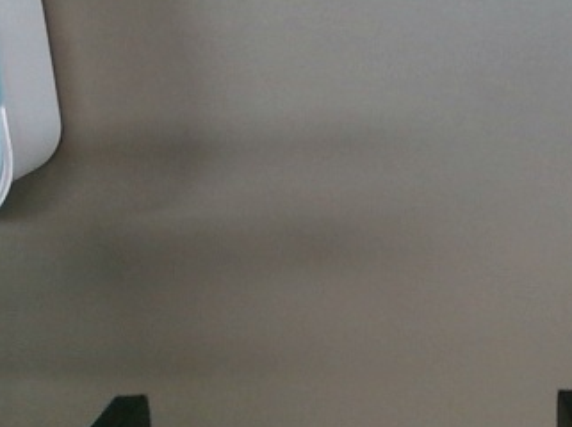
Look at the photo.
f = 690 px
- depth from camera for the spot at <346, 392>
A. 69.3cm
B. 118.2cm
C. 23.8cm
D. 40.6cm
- A
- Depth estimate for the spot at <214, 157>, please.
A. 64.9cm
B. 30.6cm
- A
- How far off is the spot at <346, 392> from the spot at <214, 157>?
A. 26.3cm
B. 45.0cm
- A
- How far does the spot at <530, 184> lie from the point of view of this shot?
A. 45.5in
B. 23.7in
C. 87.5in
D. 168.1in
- B
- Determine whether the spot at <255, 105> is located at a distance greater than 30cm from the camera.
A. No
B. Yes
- B
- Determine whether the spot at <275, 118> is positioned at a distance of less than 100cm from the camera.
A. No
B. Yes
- B
